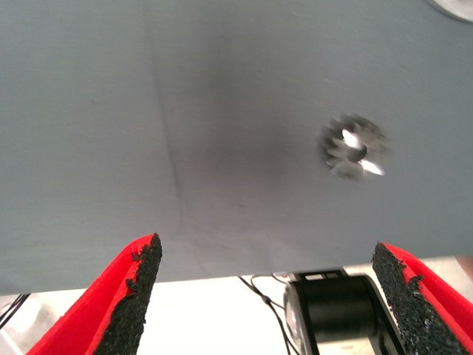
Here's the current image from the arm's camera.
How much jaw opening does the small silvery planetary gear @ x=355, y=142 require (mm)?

47 millimetres.

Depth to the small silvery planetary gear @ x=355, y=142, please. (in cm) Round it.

21 centimetres.

